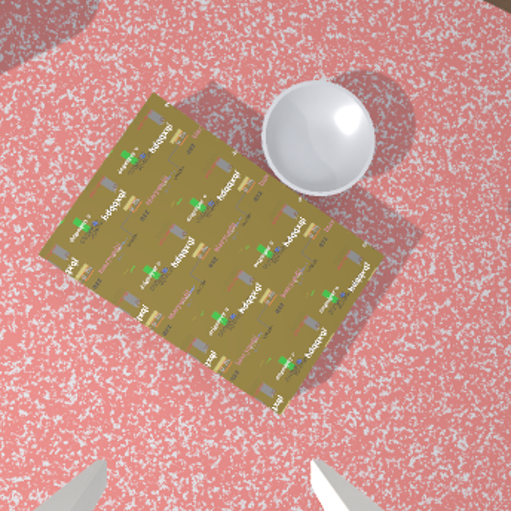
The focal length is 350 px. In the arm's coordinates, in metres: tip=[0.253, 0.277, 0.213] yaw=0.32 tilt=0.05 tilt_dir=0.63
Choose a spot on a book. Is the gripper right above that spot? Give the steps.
Book: at (213, 254)
Going straight down, the gripper lands at: (201, 385)
Error right in the image ≈ 0.007 m
Error up in the image ≈ 0.098 m
Image right, in the arm's axes = (cos(yaw), sin(yaw)) = (cos(0.32), sin(0.32)) = (0.949, 0.315)
Image up, in the arm's axes = (-sin(yaw), cos(yaw)) = (-0.315, 0.949)
Move = error right * image right + error up * image up = 0.007 * (0.949, 0.315) + 0.098 * (-0.315, 0.949) = (-0.024, 0.095) m
New position = tip + move = (0.253, 0.277) + (-0.024, 0.095) = (0.229, 0.372) m
Length of the move = sqrt((-0.024)^2 + 0.095^2) = 0.098 m
Lined up (within 0.02 m)? 0.098 >= 0.02, so no
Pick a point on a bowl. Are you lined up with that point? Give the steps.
Bowl: at (318, 138)
Going straight down, the gripper lands at: (201, 385)
Error right in the image ≈ 0.090 m
Error up in the image ≈ 0.193 m
Image right, in the arm's axes = (cos(yaw), sin(yaw)) = (cos(0.32), sin(0.32)) = (0.949, 0.315)
Image up, in the arm's axes = (-sin(yaw), cos(yaw)) = (-0.315, 0.949)
Move = error right * image right + error up * image up = 0.090 * (0.949, 0.315) + 0.193 * (-0.315, 0.949) = (0.025, 0.212) m
New position = tip + move = (0.253, 0.277) + (0.025, 0.212) = (0.278, 0.489) m
Length of the move = sqrt(0.025^2 + 0.212^2) = 0.213 m
Lined up (within 0.02 m)? 0.213 >= 0.02, so no
